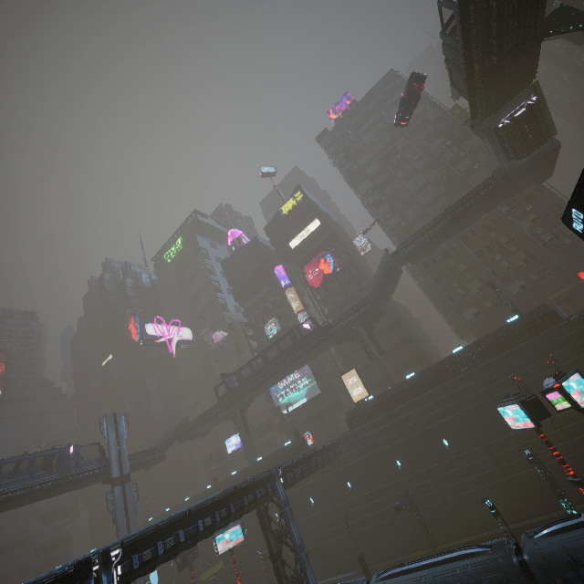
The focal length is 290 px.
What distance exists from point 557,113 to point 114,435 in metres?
112

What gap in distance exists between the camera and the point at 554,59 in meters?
62.9

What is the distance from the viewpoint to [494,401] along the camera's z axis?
27.3 m

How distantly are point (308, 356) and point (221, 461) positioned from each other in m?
39.7

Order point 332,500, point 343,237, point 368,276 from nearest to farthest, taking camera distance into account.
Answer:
point 332,500, point 368,276, point 343,237

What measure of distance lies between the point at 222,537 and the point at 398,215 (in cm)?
4602

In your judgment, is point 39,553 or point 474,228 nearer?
point 474,228

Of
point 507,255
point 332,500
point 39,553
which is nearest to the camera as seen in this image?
point 332,500

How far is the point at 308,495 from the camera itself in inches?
1416

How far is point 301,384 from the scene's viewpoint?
51.1m

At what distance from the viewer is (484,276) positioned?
38938mm

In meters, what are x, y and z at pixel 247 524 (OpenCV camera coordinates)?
(-6.08, 31.89, 40.09)

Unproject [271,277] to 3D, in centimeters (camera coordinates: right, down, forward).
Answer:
(-448, -308, 6366)

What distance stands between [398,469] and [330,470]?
806 cm

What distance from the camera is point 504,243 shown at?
3900 cm

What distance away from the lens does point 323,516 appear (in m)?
34.2

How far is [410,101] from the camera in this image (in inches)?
1093

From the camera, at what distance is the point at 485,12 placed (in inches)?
726

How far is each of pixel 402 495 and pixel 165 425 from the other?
6678 centimetres

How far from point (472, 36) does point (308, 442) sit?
52.0 m

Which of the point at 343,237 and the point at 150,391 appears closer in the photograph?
the point at 343,237

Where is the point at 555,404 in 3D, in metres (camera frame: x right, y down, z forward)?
(14.20, 6.08, 15.75)

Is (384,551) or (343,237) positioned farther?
(343,237)
